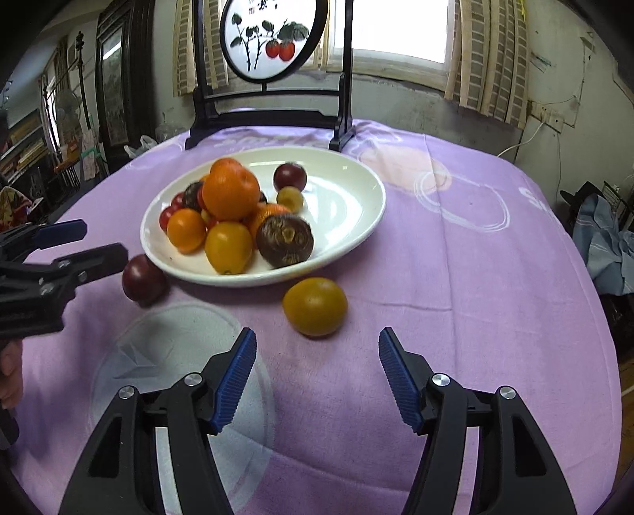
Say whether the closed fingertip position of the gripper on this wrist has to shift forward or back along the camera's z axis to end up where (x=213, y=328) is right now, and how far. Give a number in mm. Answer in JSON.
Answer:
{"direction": "forward", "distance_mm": 32}

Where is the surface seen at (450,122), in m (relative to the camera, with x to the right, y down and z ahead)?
(0.549, -0.614, 0.771)

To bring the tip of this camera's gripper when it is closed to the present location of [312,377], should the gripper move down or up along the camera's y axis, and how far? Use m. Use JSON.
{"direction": "down", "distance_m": 0.030}

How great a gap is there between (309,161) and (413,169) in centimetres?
15.9

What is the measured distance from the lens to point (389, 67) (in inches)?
27.67

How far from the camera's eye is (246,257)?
0.573 ft

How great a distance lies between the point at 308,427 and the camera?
0.389 feet

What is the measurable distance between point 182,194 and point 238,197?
0.375ft

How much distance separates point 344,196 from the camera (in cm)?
26.1

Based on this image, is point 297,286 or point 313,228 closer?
point 297,286

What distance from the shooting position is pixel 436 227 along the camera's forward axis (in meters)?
0.241

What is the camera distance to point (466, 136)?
78.1 centimetres

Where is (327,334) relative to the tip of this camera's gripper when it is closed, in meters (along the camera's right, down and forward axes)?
(0.005, 0.007, 0.033)

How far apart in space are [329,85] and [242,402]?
112.3 cm

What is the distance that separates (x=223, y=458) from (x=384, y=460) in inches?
3.59

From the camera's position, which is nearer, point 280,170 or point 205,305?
point 205,305

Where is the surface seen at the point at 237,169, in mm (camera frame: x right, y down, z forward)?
(-61, -76, 167)

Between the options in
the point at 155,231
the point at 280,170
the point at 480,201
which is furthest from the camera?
the point at 480,201

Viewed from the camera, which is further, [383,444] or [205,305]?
[205,305]

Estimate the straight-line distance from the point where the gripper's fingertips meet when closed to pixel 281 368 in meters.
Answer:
0.038

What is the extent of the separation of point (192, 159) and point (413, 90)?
0.886 metres

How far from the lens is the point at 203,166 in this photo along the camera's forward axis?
0.287m

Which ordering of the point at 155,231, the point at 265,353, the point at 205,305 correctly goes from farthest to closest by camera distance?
the point at 155,231 > the point at 205,305 > the point at 265,353

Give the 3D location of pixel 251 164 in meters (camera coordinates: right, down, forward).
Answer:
(-0.094, -0.148, 0.311)

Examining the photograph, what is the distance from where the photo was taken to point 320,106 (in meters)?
0.915

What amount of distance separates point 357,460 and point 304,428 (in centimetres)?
3.6

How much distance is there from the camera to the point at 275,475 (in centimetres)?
9.7
